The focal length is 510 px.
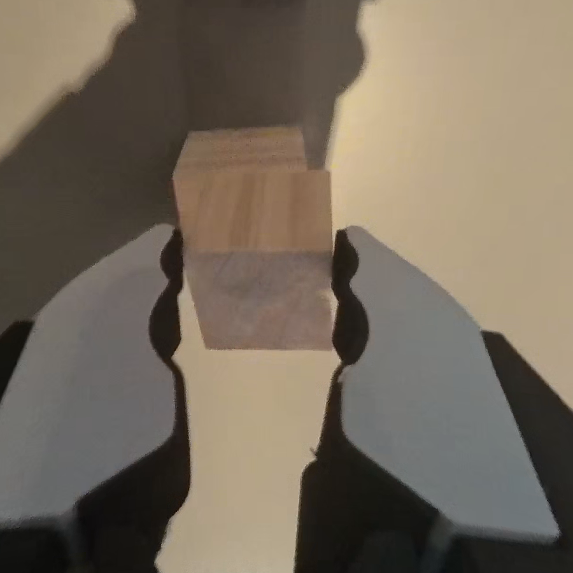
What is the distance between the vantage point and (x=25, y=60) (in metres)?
0.209

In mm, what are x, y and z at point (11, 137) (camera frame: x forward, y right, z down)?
(228, -128, -69)

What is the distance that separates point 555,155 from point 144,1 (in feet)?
0.637

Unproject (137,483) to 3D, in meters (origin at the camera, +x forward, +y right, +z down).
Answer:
(0.067, -0.020, 0.026)

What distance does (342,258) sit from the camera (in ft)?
0.413

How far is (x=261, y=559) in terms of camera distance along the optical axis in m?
0.446

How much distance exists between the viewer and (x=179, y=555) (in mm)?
440

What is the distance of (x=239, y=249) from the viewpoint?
0.127 m

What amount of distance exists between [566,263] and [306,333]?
0.196 metres

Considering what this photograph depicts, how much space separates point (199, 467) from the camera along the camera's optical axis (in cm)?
37.2

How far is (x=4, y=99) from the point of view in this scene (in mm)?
218

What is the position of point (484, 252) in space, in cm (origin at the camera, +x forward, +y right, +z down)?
(27.3, 10.1, -1.8)

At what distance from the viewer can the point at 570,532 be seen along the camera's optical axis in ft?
0.212

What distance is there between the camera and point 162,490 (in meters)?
0.072
